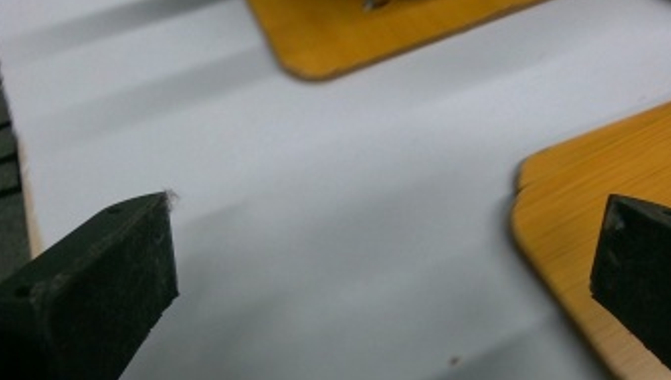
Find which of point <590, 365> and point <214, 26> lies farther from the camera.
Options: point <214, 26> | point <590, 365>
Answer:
point <214, 26>
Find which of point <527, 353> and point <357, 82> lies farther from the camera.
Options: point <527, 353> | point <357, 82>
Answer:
point <357, 82>
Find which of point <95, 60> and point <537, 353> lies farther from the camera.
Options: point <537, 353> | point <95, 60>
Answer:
point <95, 60>
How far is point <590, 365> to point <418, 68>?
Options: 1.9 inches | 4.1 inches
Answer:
4.1 inches
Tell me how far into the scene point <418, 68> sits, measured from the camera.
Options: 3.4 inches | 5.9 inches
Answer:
5.9 inches
